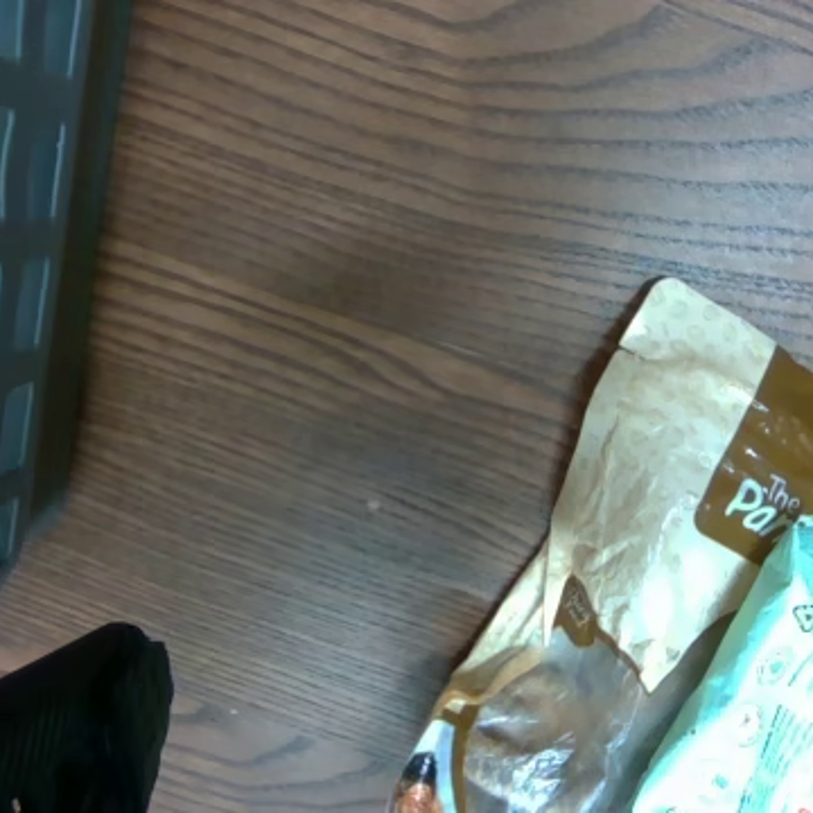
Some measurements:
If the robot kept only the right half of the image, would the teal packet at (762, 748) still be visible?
yes
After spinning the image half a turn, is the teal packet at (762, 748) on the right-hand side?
no
